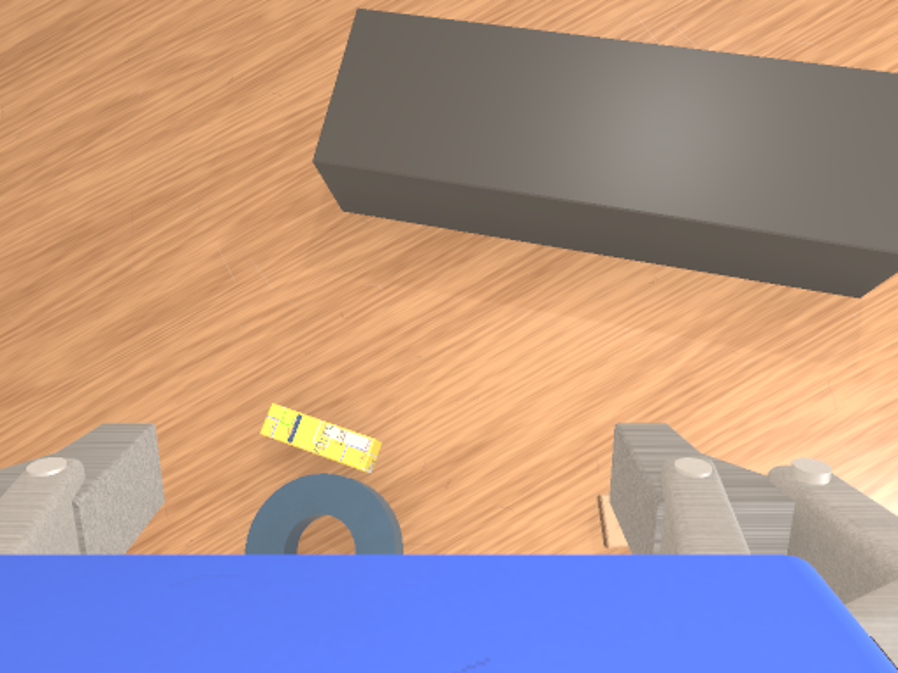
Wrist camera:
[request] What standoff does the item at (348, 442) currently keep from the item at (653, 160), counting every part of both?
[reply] 0.11 m.
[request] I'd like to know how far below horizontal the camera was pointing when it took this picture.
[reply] 74 degrees.
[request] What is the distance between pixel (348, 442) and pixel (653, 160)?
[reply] 0.18 m.
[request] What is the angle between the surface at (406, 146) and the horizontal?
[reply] 0 degrees.
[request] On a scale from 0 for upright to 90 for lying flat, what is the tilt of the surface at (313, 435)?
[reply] 90 degrees.
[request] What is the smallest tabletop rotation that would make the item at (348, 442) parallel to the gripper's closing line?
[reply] 19 degrees.
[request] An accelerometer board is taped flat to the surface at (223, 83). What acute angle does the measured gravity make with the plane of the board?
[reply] 90 degrees.
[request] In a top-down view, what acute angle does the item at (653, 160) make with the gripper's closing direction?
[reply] 13 degrees.
